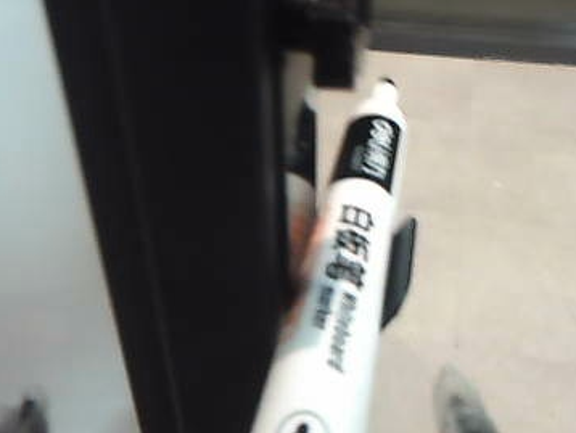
Prompt: Estimate the distance from the fingertips to the small black holder at <399, 271>. Report lengths in meters. Return JSON.
Response: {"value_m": 0.047}

Prompt: Estimate the distance from the fingertips to the pen at <338, 319>. Report lengths in meters. Return JSON.
Response: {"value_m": 0.020}

